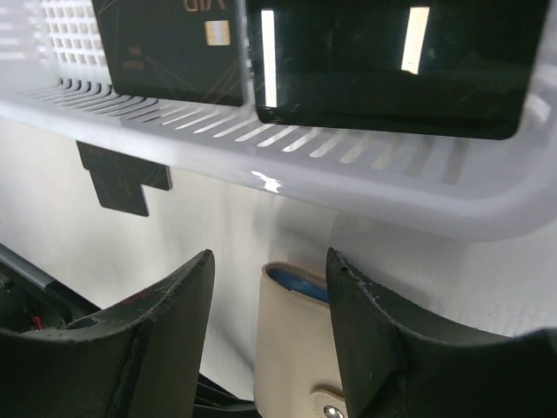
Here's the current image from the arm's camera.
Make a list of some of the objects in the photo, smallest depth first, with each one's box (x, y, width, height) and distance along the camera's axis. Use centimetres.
1. black card: [247, 0, 302, 139], 9.4 cm
2. black card: [93, 0, 150, 106], 14.3 cm
3. white plastic basket: [0, 0, 557, 240], 20.8 cm
4. black plastic piece: [77, 142, 94, 75], 21.7 cm

